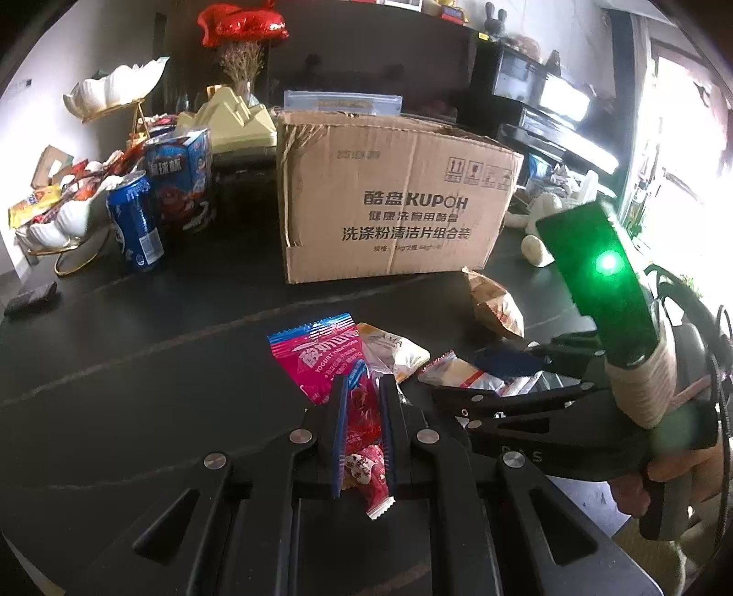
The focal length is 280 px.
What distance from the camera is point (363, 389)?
12.3 cm

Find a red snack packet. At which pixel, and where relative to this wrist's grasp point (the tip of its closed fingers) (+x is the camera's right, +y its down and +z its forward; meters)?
[366, 440], offset (0.002, 0.027, -0.005)

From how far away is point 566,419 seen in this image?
0.291 ft

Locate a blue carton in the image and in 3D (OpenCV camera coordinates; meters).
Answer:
(181, 179), at (-0.221, -0.161, 0.263)

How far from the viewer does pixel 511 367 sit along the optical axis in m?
0.182

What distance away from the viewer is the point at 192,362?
0.195m

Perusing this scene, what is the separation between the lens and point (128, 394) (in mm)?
162

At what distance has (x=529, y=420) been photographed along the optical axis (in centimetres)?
10.3

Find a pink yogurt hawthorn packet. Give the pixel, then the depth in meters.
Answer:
(316, 358), 0.129 meters

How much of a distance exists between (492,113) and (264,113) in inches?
58.56

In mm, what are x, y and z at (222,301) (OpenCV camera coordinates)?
(-134, -9, 245)

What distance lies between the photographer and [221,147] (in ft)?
1.116

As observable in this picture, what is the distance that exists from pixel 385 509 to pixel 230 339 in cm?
17.5

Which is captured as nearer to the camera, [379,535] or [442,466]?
[442,466]

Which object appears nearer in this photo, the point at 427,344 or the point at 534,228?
the point at 427,344

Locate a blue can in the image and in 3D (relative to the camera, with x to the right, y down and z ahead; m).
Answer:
(135, 225), at (-0.246, -0.094, 0.220)

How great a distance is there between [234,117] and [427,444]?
0.480 m

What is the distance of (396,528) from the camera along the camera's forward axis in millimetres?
132

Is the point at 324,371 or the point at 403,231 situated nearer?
the point at 324,371

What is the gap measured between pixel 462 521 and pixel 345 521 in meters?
0.125

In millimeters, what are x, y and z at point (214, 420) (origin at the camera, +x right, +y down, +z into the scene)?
(-104, 76, 167)
